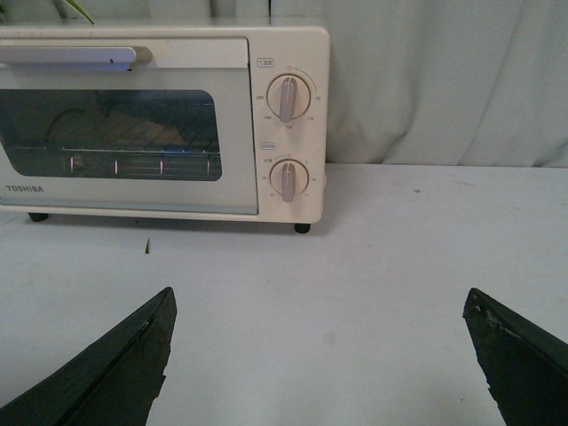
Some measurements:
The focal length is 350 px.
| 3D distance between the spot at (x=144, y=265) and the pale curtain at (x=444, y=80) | 17 inches |
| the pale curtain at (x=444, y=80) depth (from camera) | 18 inches |
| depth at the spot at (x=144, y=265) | 13 inches |
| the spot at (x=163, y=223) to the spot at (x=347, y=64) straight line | 12 inches |
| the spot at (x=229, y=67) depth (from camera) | 11 inches |
